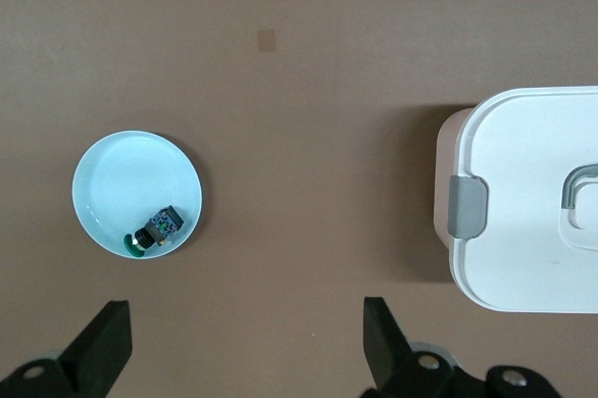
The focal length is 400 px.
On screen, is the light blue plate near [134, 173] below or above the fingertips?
above
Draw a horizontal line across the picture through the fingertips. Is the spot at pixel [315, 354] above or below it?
below
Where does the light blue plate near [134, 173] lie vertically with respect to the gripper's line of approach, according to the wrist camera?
up by 0.4 centimetres
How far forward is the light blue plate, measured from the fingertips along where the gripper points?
approximately 40.2 centimetres
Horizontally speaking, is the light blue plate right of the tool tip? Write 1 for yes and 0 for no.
0
